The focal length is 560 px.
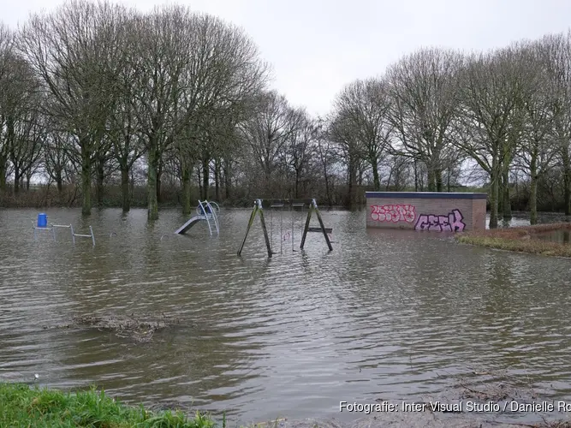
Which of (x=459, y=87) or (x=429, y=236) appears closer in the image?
(x=429, y=236)

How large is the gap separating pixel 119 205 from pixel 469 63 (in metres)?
34.2

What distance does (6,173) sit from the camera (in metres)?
54.7

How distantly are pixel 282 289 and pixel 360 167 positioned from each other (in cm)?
5006

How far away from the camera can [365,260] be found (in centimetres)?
1613

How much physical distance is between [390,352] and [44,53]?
34313mm

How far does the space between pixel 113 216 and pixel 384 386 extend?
35109mm

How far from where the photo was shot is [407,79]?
42062 mm

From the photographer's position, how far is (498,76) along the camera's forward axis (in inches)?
1157

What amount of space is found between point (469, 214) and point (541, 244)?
807 centimetres

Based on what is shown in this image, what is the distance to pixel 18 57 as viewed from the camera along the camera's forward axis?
3679cm

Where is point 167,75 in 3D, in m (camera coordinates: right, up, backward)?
(-6.81, 7.97, -32.12)

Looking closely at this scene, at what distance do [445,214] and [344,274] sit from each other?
16.1 meters

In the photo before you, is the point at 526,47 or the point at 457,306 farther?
the point at 526,47

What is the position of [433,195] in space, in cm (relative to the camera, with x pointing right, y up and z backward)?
(752, 93, -2844)

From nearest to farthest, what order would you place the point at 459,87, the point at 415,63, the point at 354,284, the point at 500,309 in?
the point at 500,309
the point at 354,284
the point at 459,87
the point at 415,63

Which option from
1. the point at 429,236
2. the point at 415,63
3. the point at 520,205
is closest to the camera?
the point at 429,236

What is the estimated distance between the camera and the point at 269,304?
9794mm

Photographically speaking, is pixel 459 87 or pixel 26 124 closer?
pixel 459 87

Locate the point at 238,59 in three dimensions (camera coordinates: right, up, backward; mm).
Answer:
(-3015, 9888, -35722)

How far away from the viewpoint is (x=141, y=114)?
31.4 m

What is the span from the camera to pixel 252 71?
37.3 m

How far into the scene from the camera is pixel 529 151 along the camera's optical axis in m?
32.9
